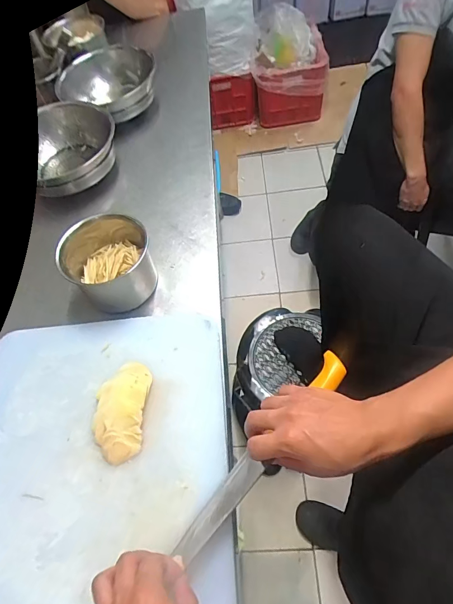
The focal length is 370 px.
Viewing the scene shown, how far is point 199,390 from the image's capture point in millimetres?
501

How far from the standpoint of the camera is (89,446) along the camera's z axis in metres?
0.47

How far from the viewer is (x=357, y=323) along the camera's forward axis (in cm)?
52.9

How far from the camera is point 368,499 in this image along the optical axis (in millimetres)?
438

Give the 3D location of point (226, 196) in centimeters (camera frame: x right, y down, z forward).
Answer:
(-0.1, -52.8, 183.5)

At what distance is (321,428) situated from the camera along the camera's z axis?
1.191 ft

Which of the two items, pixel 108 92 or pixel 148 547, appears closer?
pixel 148 547

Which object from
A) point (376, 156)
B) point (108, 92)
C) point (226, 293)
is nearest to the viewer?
point (108, 92)

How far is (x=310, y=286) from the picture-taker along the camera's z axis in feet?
5.10

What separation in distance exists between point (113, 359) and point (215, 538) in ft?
0.85

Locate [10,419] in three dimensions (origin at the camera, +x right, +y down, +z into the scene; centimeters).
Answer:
(-29.1, 15.8, 49.6)

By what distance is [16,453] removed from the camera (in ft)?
1.55

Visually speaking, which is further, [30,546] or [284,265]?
[284,265]

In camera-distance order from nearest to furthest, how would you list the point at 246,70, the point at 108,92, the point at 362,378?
1. the point at 362,378
2. the point at 108,92
3. the point at 246,70

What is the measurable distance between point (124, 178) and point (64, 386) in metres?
0.45

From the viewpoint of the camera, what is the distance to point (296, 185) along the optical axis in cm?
194.5

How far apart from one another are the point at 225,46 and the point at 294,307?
1.27m

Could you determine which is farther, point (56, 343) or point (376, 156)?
point (376, 156)

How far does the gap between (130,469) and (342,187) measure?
1112 millimetres

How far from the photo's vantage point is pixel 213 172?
74.4 cm

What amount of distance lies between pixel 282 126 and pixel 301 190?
0.52 metres

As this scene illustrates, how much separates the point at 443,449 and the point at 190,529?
278 millimetres

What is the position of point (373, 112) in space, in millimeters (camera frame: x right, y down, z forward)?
(426, -548, 1066)
